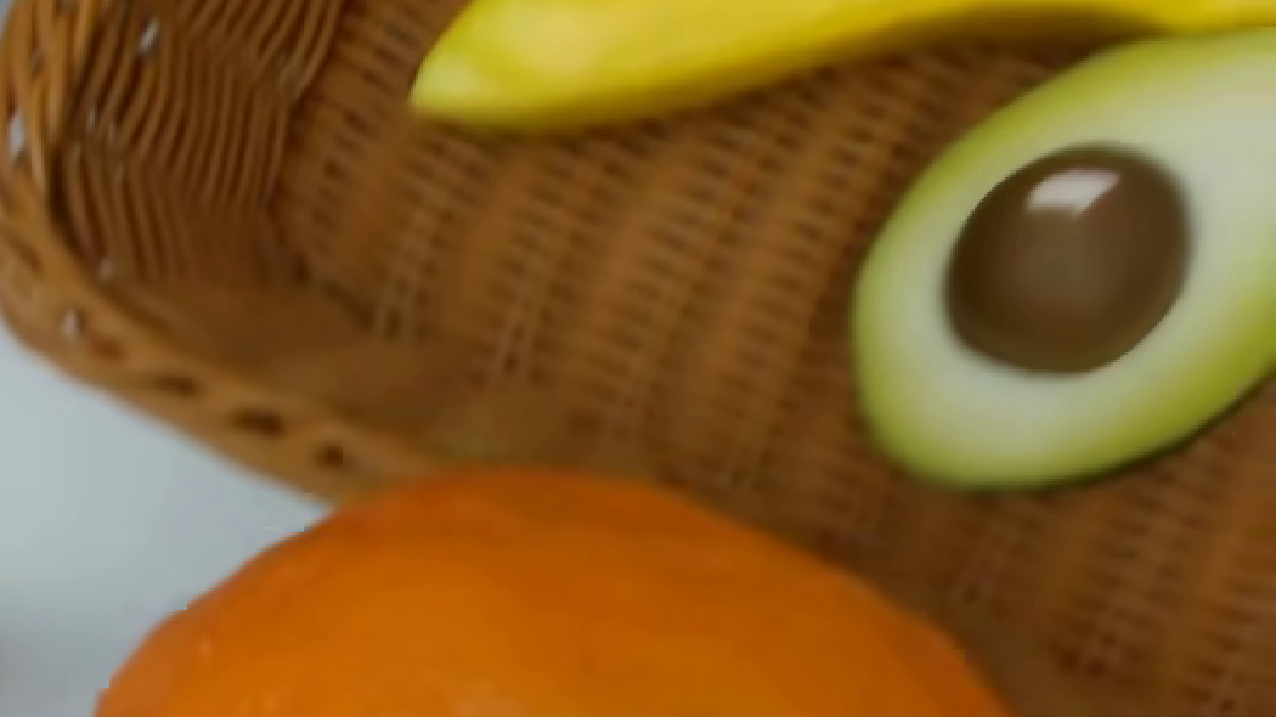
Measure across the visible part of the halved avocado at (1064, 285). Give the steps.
Physical size ~ 6.6 cm
Edge pixels: (1064, 74), (1064, 480)
Size in pixels = 480 - 74 = 406 px
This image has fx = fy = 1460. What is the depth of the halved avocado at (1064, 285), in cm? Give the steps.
Distance from the camera = focal length * physical size / size in pixels = 1460 * 6.6 / 406 = 23.7 cm
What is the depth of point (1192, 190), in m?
0.230
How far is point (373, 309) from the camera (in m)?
0.277
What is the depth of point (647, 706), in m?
0.084
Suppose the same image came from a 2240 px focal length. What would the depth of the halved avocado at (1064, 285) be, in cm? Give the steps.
Distance from the camera = focal length * physical size / size in pixels = 2240 * 6.6 / 406 = 36.4 cm
